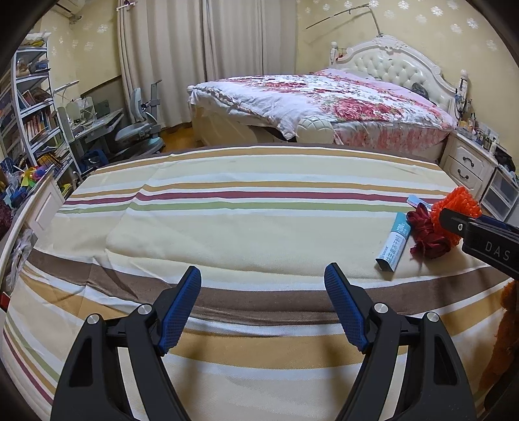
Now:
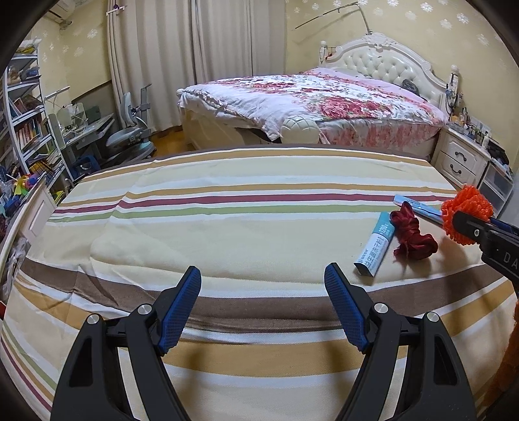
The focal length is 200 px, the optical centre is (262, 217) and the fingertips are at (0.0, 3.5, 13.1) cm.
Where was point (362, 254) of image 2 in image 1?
[383, 250]
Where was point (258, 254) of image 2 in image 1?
[283, 248]
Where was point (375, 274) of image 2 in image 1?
[395, 270]
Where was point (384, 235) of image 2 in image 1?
[401, 234]
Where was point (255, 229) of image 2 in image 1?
[279, 225]
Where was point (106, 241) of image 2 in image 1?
[124, 233]
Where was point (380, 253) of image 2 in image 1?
[399, 250]
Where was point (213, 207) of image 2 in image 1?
[236, 201]
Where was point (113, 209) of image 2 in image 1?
[130, 201]
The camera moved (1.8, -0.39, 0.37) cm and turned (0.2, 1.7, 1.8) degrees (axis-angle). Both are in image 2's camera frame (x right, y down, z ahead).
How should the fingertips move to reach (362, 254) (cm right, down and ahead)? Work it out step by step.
Same point in image 1: (383, 250)
Lens distortion: too large to triangulate
Depth ≈ 14.6 cm
Right of the camera ≈ 8.2 cm
Down from the camera ≈ 3.0 cm
Offset = (right, down, depth) − fingertips = (8.2, 3.0, 14.6) − (0.0, 3.5, 13.1) = (8.2, -0.5, 1.5) cm
Between the fingers? no
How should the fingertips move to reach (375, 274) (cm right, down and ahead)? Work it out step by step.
Same point in image 1: (395, 270)
Lens distortion: too large to triangulate
Depth ≈ 14.1 cm
Right of the camera ≈ 9.4 cm
Down from the camera ≈ 4.7 cm
Offset = (right, down, depth) − fingertips = (9.4, 4.7, 14.1) − (0.0, 3.5, 13.1) = (9.4, 1.2, 1.0) cm
Between the fingers? no
